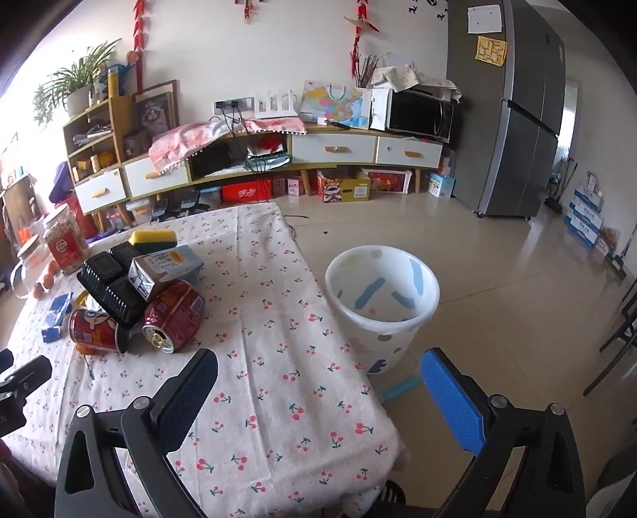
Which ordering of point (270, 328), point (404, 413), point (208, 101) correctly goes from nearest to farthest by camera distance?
point (270, 328)
point (404, 413)
point (208, 101)

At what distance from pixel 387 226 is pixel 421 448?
0.95 m

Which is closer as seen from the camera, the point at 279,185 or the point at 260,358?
the point at 260,358

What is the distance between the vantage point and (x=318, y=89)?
1.12 metres

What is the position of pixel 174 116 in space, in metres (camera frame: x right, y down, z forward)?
(-0.848, -0.957, 1.004)

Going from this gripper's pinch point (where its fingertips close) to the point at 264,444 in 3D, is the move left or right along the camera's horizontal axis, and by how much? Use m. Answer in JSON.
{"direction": "left", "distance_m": 0.052}

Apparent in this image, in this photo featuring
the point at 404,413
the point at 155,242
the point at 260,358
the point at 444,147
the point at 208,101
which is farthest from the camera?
the point at 444,147

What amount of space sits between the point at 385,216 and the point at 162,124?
1.41 meters

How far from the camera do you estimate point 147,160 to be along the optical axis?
912 mm

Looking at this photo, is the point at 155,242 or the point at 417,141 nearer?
the point at 155,242

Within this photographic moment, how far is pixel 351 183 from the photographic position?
1258 millimetres

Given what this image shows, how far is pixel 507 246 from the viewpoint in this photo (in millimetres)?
1090

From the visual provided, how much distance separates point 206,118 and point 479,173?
1.70 metres

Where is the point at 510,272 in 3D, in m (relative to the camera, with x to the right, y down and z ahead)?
(0.914, -0.040, 0.917)

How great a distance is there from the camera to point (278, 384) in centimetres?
23.7

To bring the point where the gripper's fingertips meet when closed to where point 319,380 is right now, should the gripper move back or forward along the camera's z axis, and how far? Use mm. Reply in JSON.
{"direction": "forward", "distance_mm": 116}

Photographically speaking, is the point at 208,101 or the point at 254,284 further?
the point at 208,101

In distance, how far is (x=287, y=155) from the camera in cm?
113.2

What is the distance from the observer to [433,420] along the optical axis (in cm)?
47.5

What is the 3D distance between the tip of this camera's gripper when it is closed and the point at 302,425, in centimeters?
12.6

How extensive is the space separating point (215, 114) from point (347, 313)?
55.74 inches

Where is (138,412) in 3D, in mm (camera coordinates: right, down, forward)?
(-60, 43, 55)

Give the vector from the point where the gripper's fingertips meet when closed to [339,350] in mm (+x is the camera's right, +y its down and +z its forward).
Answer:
(20, 44, 145)

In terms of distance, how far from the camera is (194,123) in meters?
1.04

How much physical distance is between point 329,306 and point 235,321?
126 millimetres

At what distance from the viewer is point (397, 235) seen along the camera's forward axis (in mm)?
1075

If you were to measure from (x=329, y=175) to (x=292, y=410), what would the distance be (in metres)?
1.28
